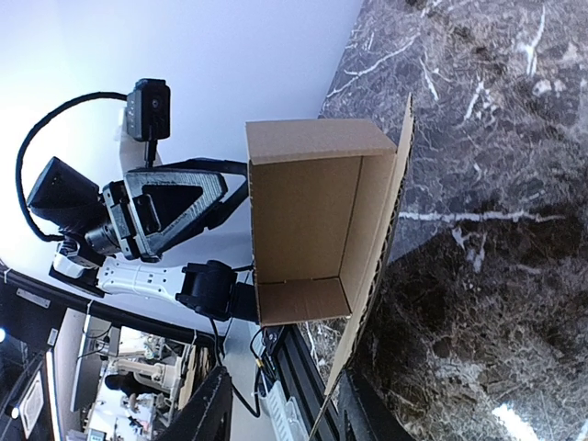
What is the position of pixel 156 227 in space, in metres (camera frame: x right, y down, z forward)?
(-0.096, 0.004, 0.223)

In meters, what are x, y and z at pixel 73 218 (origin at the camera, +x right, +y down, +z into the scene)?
(-0.199, -0.003, 0.249)

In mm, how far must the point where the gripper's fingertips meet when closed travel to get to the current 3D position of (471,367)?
144

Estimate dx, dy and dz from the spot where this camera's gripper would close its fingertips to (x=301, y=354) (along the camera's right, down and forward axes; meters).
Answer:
(0.021, 0.118, 0.288)

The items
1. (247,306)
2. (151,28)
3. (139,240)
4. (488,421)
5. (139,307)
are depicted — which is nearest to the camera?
(488,421)

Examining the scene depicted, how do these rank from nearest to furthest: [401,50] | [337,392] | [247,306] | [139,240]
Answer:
1. [139,240]
2. [337,392]
3. [401,50]
4. [247,306]

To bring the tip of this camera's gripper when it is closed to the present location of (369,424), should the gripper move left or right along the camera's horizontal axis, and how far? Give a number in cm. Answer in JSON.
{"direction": "right", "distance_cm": 2.0}

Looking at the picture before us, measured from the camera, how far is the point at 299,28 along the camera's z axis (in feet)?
1.99

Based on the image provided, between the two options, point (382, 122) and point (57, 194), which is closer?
point (57, 194)

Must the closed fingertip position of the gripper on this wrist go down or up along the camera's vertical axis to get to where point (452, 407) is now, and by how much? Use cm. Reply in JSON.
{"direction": "down", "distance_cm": 7.0}

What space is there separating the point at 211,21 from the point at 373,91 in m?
0.40

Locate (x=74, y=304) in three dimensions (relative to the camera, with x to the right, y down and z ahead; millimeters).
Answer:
(-527, 207, 649)

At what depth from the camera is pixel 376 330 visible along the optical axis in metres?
0.27

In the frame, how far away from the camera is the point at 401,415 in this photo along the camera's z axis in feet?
0.66

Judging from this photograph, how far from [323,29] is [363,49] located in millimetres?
182

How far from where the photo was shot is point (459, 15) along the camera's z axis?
258 mm

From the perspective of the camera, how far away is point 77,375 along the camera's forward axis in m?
0.72

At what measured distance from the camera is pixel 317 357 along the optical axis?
343 millimetres

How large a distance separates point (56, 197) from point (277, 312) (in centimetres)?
21.8

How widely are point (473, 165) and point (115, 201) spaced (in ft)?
0.92

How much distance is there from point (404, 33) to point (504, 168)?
291 millimetres

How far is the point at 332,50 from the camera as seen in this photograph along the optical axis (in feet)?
2.07

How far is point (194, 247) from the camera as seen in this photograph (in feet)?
2.29

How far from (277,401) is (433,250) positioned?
304 mm

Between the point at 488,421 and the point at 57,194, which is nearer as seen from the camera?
the point at 488,421

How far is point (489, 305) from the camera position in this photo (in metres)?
0.17

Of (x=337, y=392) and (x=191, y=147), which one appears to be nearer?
(x=337, y=392)
